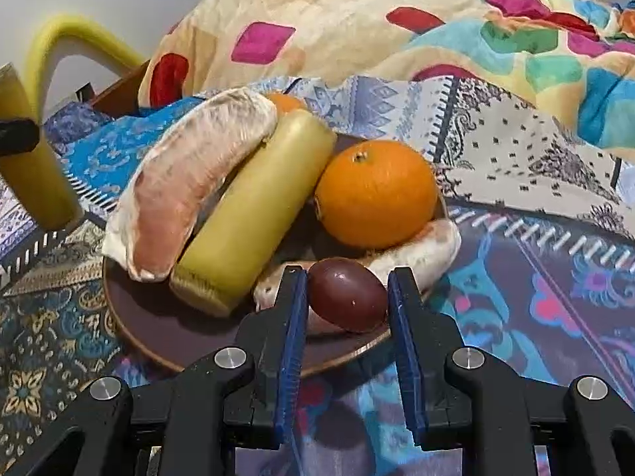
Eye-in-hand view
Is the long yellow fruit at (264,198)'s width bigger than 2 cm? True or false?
True.
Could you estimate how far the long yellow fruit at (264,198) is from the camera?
Roughly 18.9 cm.
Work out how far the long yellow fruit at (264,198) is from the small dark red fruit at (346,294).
Roughly 8.7 cm.
